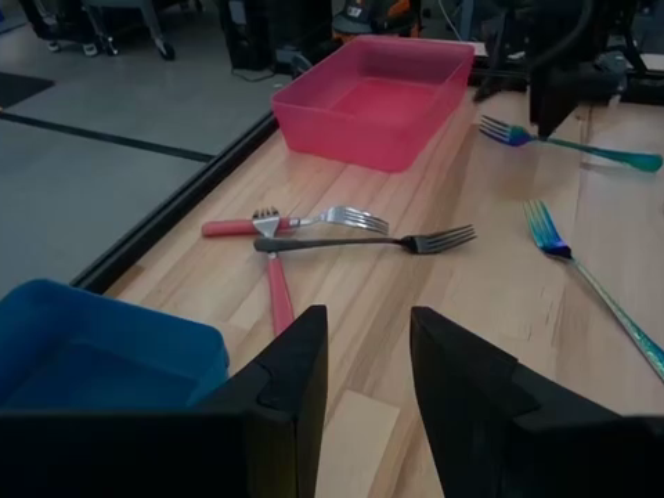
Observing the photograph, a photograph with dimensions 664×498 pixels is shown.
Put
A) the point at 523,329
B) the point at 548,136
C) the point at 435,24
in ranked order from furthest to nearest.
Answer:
the point at 435,24 > the point at 548,136 > the point at 523,329

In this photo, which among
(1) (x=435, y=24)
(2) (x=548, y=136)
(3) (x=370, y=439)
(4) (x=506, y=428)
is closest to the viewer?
(4) (x=506, y=428)

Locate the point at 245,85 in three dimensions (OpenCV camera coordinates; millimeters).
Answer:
(-553, -1049, 2879)

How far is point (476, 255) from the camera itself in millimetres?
414

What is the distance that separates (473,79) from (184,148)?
195.0 cm

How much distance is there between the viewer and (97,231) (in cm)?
188.2

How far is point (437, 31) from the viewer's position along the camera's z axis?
122.77 inches

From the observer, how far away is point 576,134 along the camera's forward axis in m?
0.550

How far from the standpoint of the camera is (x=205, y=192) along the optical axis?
52.2cm

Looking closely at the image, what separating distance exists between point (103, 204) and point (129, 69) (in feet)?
5.599

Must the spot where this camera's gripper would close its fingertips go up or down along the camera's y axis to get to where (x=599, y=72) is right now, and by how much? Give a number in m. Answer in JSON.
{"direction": "up", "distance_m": 0.185}

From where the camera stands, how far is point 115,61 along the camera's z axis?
3404 mm

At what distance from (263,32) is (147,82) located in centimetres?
88.2

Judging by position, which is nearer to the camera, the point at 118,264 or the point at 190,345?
the point at 190,345

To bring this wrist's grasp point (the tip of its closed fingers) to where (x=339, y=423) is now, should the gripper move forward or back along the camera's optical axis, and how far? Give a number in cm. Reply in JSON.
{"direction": "forward", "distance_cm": 19.8}

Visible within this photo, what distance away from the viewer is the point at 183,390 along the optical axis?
337 mm

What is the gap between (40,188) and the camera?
2.170m

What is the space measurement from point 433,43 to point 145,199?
169.6 cm

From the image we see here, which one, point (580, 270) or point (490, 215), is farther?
point (490, 215)

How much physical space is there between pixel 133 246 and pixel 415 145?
0.329 metres

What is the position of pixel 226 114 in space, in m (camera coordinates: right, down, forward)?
(-0.608, -0.775, 2.588)

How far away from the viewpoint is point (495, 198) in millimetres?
474

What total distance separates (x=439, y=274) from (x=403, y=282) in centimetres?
3.4

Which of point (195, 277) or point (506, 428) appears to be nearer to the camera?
point (506, 428)

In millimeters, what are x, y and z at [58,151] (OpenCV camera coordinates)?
(-1487, -531, 2444)

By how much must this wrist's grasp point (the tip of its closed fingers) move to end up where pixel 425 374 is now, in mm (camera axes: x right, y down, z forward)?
(8, 6, -17)

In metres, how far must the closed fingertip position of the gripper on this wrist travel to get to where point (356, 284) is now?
0.292
